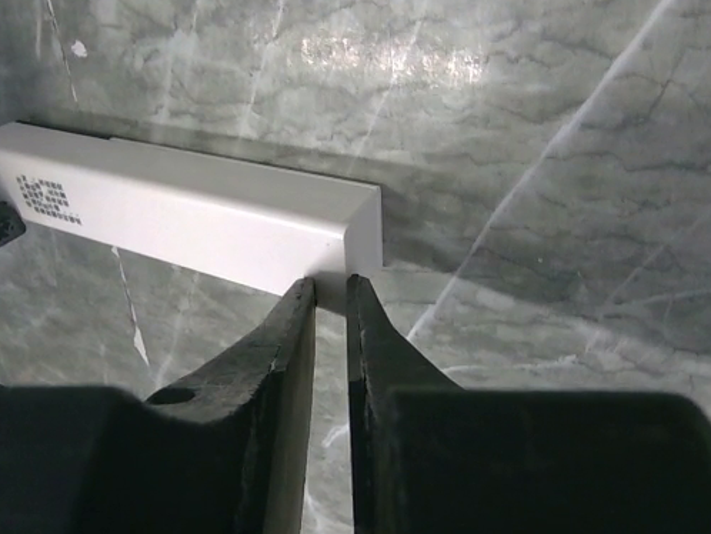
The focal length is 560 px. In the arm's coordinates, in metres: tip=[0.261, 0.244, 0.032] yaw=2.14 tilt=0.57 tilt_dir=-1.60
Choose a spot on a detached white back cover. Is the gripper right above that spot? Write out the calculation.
Detached white back cover: pixel (260, 227)
Spot straight below the gripper: (331, 288)
Offset right in the picture ≈ -0.018 m
Offset up in the picture ≈ 0.016 m
Picture right, in the arm's axes = (cos(yaw), sin(yaw)) = (cos(2.14), sin(2.14)) = (-0.539, 0.842)
Picture up, in the arm's axes = (-sin(yaw), cos(yaw)) = (-0.842, -0.539)
Move = offset right × picture right + offset up × picture up = -0.018 × (-0.539, 0.842) + 0.016 × (-0.842, -0.539) = (-0.004, -0.024) m
Goal = tip + move = (0.261, 0.244) + (-0.004, -0.024) = (0.257, 0.220) m
Distance to move = √((-0.004)² + (-0.024)²) = 0.024 m
Lined up (within 0.02 m)? 0.024 ≥ 0.02, so no
